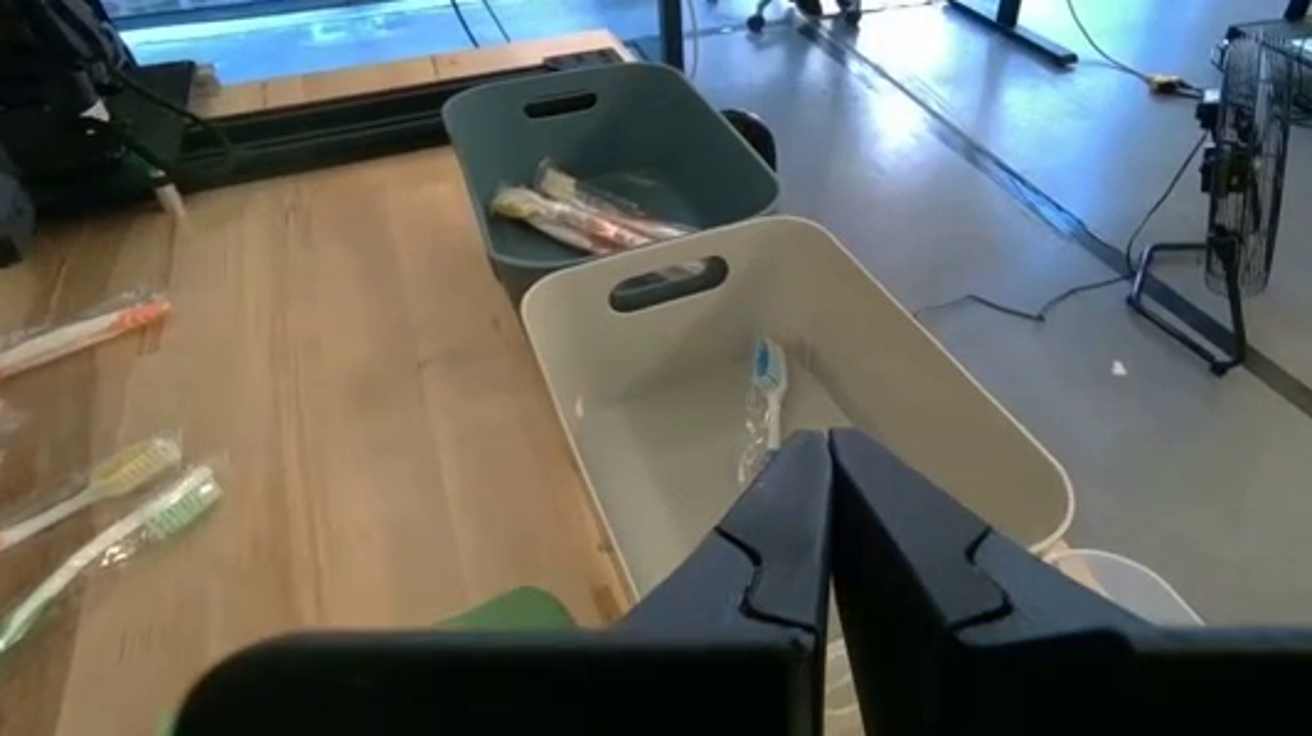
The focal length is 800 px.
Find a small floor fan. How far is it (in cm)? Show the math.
Position in the image: (1246, 112)
Opposite edges: (1182, 342), (1270, 45)
Apparent span = √((1270 − 1182)² + (342 − 45)²) = 310 px
True span ≈ 64.5 cm
Distance = focal length × true span ÷ apparent span = 800 × 64.5 ÷ 310 = 166.5 cm
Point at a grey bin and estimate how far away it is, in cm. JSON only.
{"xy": [616, 119], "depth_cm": 51.9}
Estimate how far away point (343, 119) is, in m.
0.589
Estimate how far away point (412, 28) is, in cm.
302.5
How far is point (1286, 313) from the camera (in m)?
1.804
